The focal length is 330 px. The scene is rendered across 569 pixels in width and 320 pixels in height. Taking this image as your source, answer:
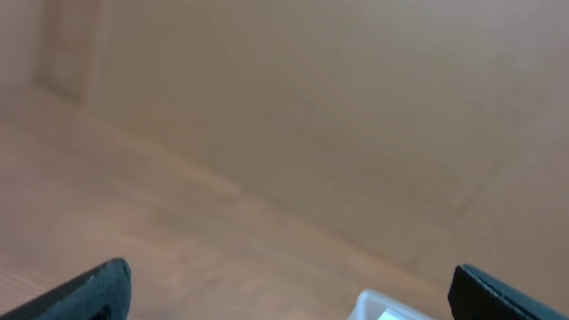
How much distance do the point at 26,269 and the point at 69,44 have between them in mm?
467

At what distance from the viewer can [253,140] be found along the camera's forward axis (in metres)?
0.675

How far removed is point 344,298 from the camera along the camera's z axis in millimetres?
570

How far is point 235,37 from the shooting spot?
59.6 cm

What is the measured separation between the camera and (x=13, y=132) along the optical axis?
545 mm

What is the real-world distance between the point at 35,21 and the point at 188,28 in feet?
0.956

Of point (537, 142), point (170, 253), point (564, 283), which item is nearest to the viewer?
point (170, 253)

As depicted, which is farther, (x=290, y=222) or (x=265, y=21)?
(x=290, y=222)

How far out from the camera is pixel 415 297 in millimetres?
665

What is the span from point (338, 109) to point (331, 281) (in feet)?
1.049

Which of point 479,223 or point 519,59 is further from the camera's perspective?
point 479,223

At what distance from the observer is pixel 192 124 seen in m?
0.680

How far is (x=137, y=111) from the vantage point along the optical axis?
2.255 ft

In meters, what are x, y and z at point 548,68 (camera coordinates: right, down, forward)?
(0.451, -0.156, 0.539)

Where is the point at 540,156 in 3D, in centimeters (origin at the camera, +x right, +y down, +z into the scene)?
(48.7, -0.6, 60.1)

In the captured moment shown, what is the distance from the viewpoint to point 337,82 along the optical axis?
60.1 cm

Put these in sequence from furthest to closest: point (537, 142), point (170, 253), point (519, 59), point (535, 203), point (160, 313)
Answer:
1. point (535, 203)
2. point (537, 142)
3. point (519, 59)
4. point (170, 253)
5. point (160, 313)

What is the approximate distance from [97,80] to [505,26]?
0.763m

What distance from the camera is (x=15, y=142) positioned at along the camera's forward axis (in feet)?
1.733

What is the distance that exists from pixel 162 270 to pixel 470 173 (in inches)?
22.90

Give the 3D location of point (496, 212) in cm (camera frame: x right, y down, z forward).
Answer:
(44.0, 10.8, 65.9)

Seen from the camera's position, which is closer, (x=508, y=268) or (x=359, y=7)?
(x=359, y=7)

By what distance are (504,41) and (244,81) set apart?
459mm
